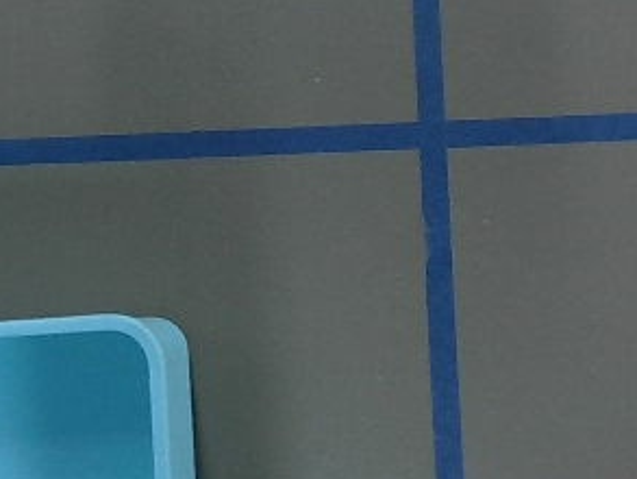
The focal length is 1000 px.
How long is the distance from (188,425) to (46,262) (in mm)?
86

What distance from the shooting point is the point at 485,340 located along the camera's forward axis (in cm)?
38.6

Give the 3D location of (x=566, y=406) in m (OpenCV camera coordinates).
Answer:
(0.092, 0.061, 0.386)

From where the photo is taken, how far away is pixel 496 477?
38.6cm

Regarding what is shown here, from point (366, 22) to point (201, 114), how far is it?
7.4 cm

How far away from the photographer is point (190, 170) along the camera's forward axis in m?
0.387

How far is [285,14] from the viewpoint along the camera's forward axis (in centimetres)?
38.7

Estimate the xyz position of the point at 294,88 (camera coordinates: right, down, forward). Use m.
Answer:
(-0.009, -0.059, 0.387)

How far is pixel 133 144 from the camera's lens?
1.271 feet

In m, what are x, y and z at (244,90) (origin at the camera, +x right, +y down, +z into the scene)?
(-0.029, -0.058, 0.387)

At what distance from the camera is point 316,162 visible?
38.7cm

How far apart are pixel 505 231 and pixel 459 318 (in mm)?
37

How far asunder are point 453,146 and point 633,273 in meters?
0.081

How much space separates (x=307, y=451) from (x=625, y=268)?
137 millimetres

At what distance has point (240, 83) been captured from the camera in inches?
15.23

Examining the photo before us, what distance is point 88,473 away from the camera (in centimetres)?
38.6

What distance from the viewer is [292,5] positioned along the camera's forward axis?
15.22 inches

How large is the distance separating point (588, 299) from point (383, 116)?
0.102 meters
